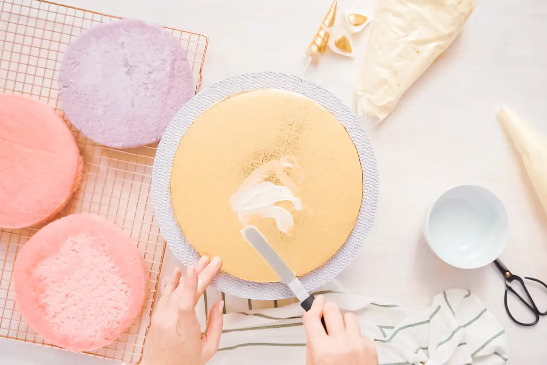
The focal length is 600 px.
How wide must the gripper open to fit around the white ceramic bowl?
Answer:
0.120m
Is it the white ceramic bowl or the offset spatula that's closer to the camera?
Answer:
Should be the offset spatula.
